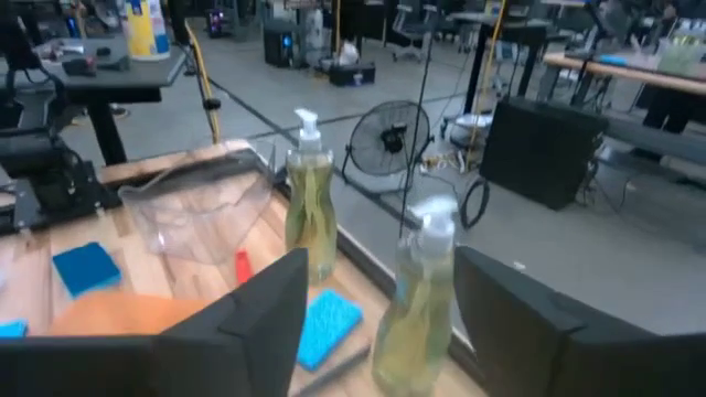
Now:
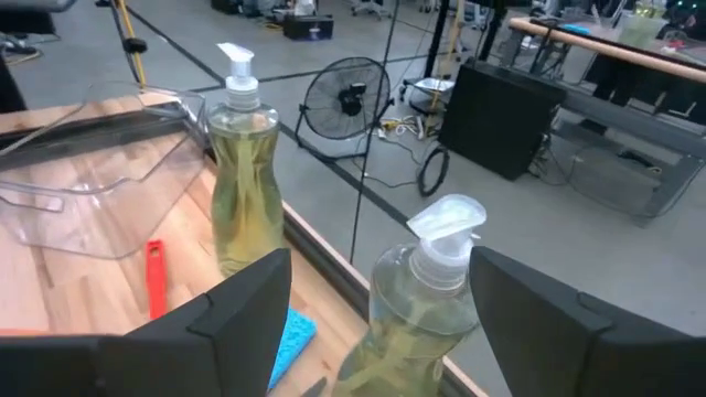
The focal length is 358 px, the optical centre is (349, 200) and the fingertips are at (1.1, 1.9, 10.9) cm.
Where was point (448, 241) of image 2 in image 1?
[438, 220]
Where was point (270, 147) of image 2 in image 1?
[328, 178]
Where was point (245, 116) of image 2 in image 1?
[312, 156]
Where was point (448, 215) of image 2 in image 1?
[438, 203]
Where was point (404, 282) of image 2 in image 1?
[415, 252]
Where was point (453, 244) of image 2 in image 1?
[442, 222]
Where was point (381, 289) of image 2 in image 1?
[400, 267]
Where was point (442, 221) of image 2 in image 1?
[434, 207]
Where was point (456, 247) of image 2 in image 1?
[443, 224]
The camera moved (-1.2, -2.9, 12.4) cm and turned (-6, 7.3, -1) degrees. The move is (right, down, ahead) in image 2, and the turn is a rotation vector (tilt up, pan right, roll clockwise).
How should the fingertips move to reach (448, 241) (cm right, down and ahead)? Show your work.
Match in image 1: (438, 220)
Lens distortion: small
With the camera's turn undone = (438, 220) rotated by (6, -7.3, 1) degrees = (391, 184)
Disparity in x = 391 - 448 = -57 px
Pixels from centre = 391 - 349 = 42 px
Depth = (focal length × move right - pixels from centre × move ahead) / disparity = (358 × (-1.2) - 42 × 12.4) / (-57) = (-429.6 - 520.8) / (-57) = -950.4 / (-57) = 16.7 cm
Right of the camera = (x - centre x) × depth / focal length = (448 - 349) × 16.7 / 358 = 4.6 cm
Down from the camera = (y - centre y) × depth / focal length = (241 - 200) × 16.7 / 358 = 1.9 cm
From the fingertips = (right, down, depth) - fingertips = (4.6, 1.9, 16.7) - (1.1, 1.9, 10.9) = (3.5, 0.0, 5.8) cm
Between the fingers? no
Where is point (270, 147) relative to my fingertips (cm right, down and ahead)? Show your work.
Match in image 1: (328, 178)
Lens distortion: small
With the camera's turn undone = (328, 178) rotated by (6, -7.3, 1) degrees = (282, 138)
Disparity in x = 282 - 270 = 12 px
Pixels from centre = 282 - 349 = -67 px
Depth = (focal length × move right - pixels from centre × move ahead) / disparity = (358 × (-1.2) - (-67) × 12.4) / 12 = (-429.6 - (-830.8)) / 12 = 401.2 / 12 = 33.4 cm
Right of the camera = (x - centre x) × depth / focal length = (270 - 349) × 33.4 / 358 = -7.4 cm
Down from the camera = (y - centre y) × depth / focal length = (147 - 200) × 33.4 / 358 = -4.9 cm
From the fingertips = (right, down, depth) - fingertips = (-7.4, -4.9, 33.4) - (1.1, 1.9, 10.9) = (-8.5, -6.8, 22.5) cm
Between the fingers? no
